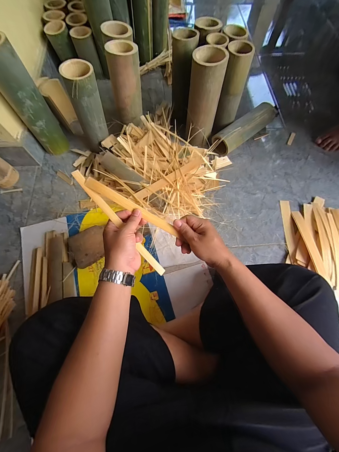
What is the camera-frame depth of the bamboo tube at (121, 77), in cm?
62.2
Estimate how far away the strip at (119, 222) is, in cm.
39.2
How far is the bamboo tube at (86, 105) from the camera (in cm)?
61.2
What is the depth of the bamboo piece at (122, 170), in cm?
63.8
